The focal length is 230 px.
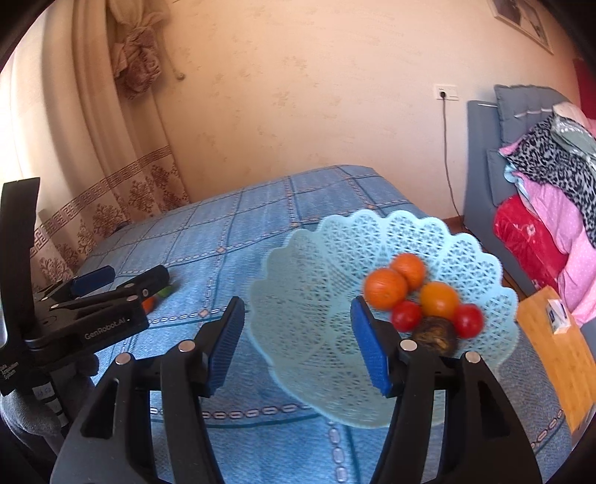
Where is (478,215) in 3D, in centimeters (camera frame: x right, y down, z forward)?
(116.8, -18.4, 111.4)

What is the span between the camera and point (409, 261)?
196 mm

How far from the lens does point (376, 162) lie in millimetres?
1122

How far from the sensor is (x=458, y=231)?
1278mm

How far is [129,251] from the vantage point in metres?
0.427

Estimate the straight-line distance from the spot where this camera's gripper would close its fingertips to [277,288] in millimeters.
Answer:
67

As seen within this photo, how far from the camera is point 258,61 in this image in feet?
2.687

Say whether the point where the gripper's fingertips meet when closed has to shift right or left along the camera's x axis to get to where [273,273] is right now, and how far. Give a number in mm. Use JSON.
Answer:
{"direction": "left", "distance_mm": 21}

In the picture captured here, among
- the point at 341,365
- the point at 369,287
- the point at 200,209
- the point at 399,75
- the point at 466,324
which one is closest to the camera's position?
the point at 466,324

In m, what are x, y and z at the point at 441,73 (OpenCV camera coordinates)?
(0.807, -0.946, 0.798)

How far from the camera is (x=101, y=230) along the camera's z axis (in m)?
0.603

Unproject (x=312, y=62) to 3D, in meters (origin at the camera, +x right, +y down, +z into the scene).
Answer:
(0.081, -0.864, 0.830)

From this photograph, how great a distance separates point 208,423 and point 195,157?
120.6cm

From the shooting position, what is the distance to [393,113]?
0.967m

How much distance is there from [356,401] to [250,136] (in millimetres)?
1150

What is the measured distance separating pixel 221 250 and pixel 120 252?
0.314m

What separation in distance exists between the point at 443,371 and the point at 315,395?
75 mm

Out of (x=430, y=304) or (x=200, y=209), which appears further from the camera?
(x=200, y=209)

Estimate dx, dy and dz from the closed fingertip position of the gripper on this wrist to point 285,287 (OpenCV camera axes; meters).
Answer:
(-0.010, 0.002, 0.073)

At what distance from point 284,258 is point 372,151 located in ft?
3.585

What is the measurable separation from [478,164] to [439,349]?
1421 mm

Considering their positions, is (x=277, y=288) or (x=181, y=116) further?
(x=181, y=116)

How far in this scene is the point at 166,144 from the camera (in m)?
0.961

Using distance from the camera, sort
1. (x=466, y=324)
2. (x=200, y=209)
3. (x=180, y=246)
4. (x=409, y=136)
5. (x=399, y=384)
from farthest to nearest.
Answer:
(x=409, y=136), (x=200, y=209), (x=180, y=246), (x=466, y=324), (x=399, y=384)

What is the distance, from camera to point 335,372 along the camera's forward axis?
150mm

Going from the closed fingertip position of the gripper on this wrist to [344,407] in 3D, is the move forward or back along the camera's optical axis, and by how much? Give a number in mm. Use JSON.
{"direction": "back", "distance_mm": 24}

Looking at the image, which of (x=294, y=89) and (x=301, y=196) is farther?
(x=294, y=89)
